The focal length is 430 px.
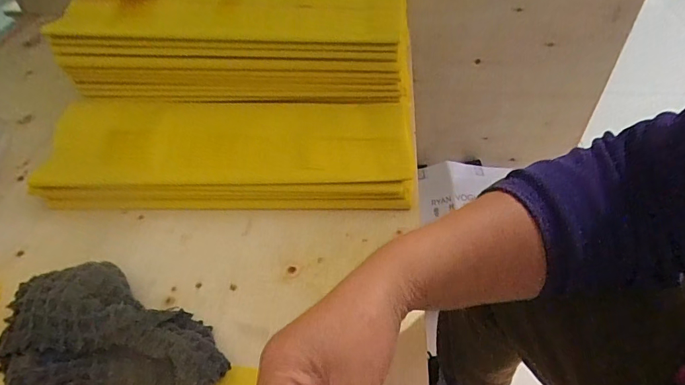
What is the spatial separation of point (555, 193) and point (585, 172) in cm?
2.3

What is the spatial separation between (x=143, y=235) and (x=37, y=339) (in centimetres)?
12.1

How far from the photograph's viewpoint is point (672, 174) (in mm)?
279

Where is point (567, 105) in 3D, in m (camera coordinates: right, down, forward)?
(0.423, -0.162, 0.795)

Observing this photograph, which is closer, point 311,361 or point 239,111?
point 311,361

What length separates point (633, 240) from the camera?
304mm

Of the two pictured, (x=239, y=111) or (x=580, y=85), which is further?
(x=580, y=85)

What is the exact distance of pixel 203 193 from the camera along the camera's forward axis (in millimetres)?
422

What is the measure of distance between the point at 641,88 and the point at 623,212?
0.651 meters

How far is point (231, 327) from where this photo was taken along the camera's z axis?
346 millimetres

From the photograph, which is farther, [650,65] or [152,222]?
[650,65]

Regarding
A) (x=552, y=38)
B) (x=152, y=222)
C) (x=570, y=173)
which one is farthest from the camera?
(x=552, y=38)

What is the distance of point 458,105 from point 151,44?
52.6 cm

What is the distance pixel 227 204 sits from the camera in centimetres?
43.2

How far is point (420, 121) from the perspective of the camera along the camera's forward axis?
809 millimetres

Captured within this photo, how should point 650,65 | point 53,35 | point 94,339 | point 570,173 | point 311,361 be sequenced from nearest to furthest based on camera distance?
point 311,361, point 570,173, point 94,339, point 53,35, point 650,65

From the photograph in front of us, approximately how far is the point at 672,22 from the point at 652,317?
2.141 ft

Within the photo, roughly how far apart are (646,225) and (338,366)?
0.801 feet

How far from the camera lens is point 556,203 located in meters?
0.301

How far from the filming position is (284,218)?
1.397ft

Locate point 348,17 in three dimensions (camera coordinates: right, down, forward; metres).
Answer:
(0.010, -0.269, 0.684)

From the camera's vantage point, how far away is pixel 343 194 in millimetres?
417

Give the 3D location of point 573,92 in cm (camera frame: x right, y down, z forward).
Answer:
(42.5, -18.3, 77.9)
